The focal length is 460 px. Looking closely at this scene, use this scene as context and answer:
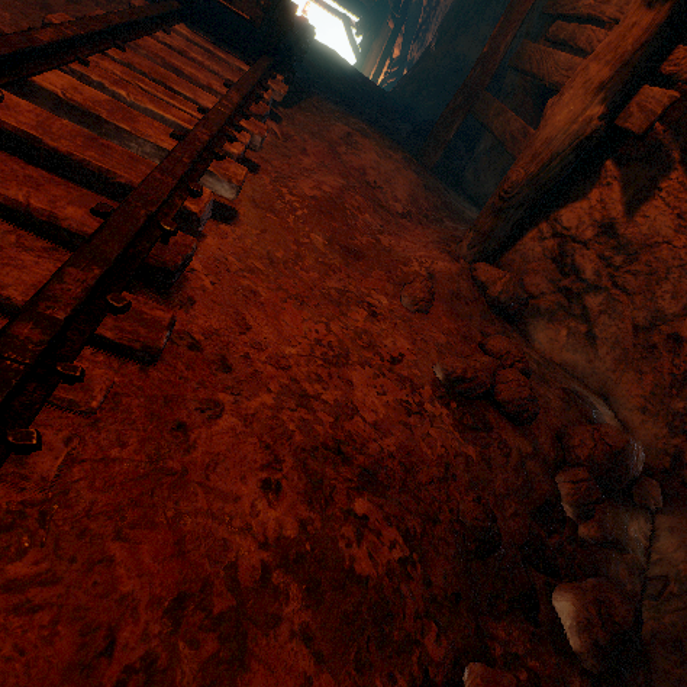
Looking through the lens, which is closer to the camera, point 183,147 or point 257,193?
point 183,147

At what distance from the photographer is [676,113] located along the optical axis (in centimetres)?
245

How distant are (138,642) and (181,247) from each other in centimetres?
121

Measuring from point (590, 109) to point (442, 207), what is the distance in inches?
81.8

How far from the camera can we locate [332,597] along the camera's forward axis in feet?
3.44

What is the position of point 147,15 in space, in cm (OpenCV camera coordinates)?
(-122, -206, 306)

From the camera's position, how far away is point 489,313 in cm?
296

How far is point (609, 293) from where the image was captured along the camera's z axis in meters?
2.75

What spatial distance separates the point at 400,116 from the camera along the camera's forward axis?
7.64 metres

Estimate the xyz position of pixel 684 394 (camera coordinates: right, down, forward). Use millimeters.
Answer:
(1717, 260, 2195)

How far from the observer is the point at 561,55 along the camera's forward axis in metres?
3.53

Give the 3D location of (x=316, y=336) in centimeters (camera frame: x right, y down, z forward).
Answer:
(-10, -2, 194)

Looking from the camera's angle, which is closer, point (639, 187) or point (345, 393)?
point (345, 393)

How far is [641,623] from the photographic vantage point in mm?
1566

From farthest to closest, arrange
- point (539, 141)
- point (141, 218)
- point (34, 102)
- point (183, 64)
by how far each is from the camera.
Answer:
1. point (183, 64)
2. point (539, 141)
3. point (34, 102)
4. point (141, 218)

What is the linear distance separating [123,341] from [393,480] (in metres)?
0.90

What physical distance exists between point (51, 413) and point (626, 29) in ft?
10.3

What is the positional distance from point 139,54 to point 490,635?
348 centimetres

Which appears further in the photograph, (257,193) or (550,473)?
(257,193)

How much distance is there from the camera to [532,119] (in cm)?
519

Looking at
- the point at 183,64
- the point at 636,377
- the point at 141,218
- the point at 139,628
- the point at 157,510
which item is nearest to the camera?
the point at 139,628

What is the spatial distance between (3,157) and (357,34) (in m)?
17.6

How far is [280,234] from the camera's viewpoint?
2.51 m
